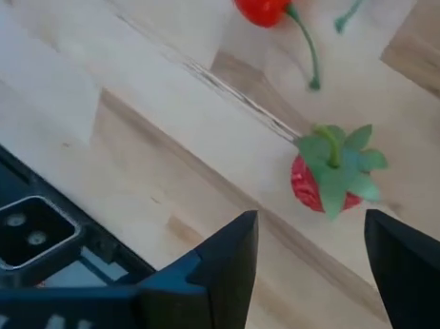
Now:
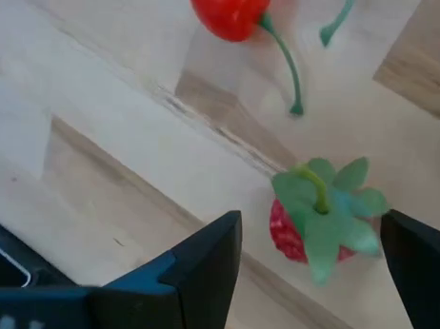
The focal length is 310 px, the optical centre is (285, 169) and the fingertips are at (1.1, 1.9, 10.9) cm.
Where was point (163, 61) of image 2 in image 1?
[201, 41]
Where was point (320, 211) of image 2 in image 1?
[332, 165]
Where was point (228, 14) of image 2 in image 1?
[261, 4]
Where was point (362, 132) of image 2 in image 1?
[369, 104]
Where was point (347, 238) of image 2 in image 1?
[353, 186]
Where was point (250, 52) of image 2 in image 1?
[276, 36]
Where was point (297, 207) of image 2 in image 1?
[314, 163]
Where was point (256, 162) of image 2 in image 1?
[277, 128]
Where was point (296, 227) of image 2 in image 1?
[313, 179]
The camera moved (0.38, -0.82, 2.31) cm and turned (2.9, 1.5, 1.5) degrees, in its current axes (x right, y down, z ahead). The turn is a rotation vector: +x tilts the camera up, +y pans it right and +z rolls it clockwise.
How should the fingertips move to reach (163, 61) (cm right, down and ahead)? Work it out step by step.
Same point in image 1: (201, 41)
Lens distortion: small
Corrected for the turn = (201, 41) rotated by (-2.9, -1.5, -1.5) degrees = (191, 60)
Parallax in x = 191 − 163 = 28 px
Pixels from centre = 191 − 285 = -94 px
Depth = (focal length × move right − pixels from centre × move ahead) / parallax = (310 × 0.38 − (-94) × 2.31) / 28 = (117.8 − (-217.14)) / 28 = 334.94 / 28 = 12.0 cm
Right of the camera = (x − centre x) × depth / focal length = (163 − 285) × 12.0 / 310 = -4.7 cm
Down from the camera = (y − centre y) × depth / focal length = (61 − 169) × 12.0 / 310 = -4.2 cm
Offset = (right, down, depth) − fingertips = (-4.7, -4.2, 12.0) − (1.1, 1.9, 10.9) = (-5.8, -6.1, 1.1) cm
If I closed now, would that point be between the fingertips? no
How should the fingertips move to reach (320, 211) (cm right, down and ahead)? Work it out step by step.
Same point in image 1: (332, 165)
Lens distortion: small
Corrected for the turn = (332, 165) rotated by (-2.9, -1.5, -1.5) degrees = (324, 180)
Parallax in y = 180 − 211 = -31 px
Pixels from centre = 180 − 169 = 11 px
Depth = (focal length × move down − pixels from centre × move ahead) / parallax = (310 × (-0.82) − 11 × 2.31) / (-31) = (-254.2 − 25.41) / (-31) = -279.61 / (-31) = 9.0 cm
Right of the camera = (x − centre x) × depth / focal length = (320 − 285) × 9.0 / 310 = 1.0 cm
Down from the camera = (y − centre y) × depth / focal length = (211 − 169) × 9.0 / 310 = 1.2 cm
Offset = (right, down, depth) − fingertips = (1.0, 1.2, 9.0) − (1.1, 1.9, 10.9) = (-0.1, -0.7, -1.9) cm
If I closed now, would that point be between the fingertips? maybe
